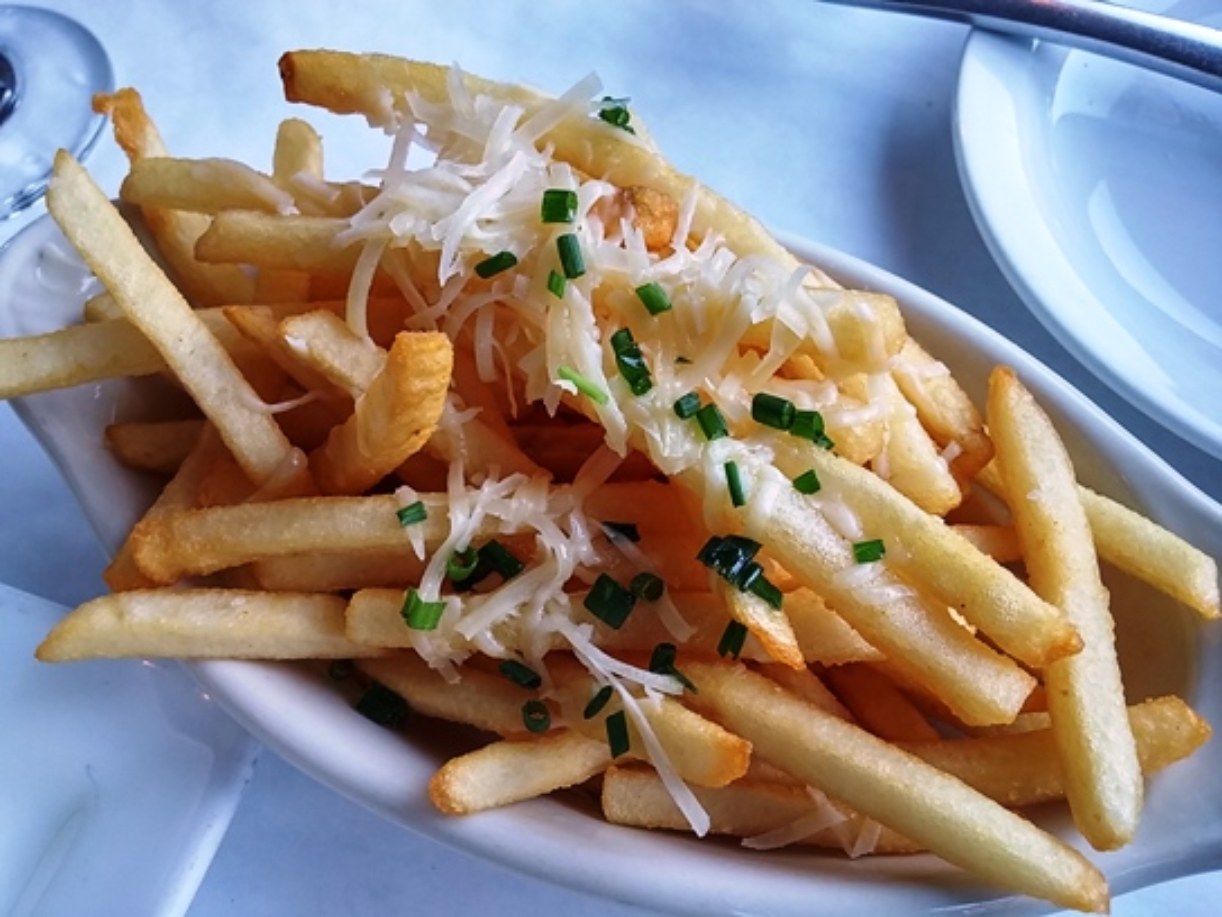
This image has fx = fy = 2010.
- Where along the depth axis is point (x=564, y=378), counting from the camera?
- about 12 inches
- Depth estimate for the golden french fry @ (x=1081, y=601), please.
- about 12 inches
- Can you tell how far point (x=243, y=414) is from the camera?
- about 13 inches
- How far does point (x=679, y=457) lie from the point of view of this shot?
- about 12 inches
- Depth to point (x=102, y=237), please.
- about 13 inches
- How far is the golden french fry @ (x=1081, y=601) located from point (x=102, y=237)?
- about 7 inches
